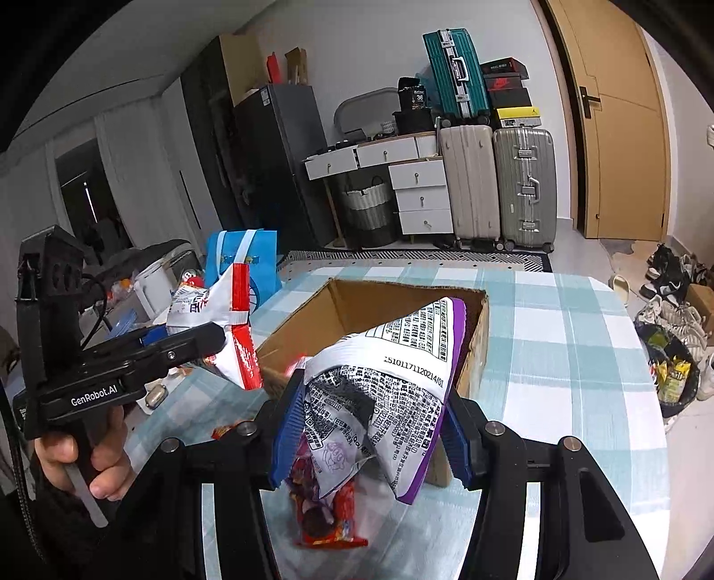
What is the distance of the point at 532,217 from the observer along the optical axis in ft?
4.864

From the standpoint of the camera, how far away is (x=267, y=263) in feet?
2.200

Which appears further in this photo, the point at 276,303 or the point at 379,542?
the point at 276,303

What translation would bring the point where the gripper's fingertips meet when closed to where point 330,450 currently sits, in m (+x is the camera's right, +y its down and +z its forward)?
(-0.018, 0.025, -0.022)

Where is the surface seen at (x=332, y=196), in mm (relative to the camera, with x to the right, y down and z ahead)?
(-358, -1093, 2506)

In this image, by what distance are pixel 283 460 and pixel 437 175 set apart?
6.452ft

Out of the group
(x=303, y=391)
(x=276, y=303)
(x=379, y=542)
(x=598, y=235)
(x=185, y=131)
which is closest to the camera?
(x=303, y=391)

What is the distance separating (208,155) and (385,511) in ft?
12.014

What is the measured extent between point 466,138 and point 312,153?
70.04 inches

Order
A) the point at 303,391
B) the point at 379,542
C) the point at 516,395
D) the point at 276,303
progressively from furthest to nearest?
the point at 276,303 → the point at 516,395 → the point at 379,542 → the point at 303,391

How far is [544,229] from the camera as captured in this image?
4.879 ft

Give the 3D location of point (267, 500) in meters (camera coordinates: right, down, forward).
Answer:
(-0.110, 0.207, 0.229)

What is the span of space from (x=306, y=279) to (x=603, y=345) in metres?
0.654

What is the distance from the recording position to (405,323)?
112 mm

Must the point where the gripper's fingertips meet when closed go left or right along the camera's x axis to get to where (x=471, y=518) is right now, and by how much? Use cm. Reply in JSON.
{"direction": "right", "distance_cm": 9.0}

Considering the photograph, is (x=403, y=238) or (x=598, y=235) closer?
(x=598, y=235)

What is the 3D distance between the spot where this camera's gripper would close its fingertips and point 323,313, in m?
0.246

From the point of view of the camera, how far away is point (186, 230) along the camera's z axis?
3129 millimetres

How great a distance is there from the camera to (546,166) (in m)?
1.239

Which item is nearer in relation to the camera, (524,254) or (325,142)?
(524,254)

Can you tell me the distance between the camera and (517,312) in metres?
0.398

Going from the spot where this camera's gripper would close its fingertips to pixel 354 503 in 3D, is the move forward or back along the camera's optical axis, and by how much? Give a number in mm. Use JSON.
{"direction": "forward", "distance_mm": 88}

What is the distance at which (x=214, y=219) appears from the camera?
308.3 centimetres

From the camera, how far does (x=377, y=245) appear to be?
2.330 m

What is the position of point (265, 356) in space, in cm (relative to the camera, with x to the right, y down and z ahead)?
(-11.3, 5.2, 28.2)

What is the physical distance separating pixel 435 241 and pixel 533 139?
3.676ft

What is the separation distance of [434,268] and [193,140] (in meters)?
3.555
